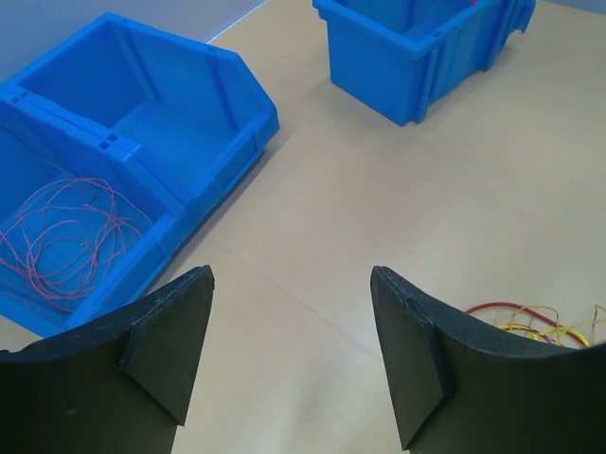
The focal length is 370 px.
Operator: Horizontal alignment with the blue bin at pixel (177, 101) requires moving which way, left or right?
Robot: left
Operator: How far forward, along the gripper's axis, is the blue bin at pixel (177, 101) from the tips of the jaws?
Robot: roughly 0.360 m
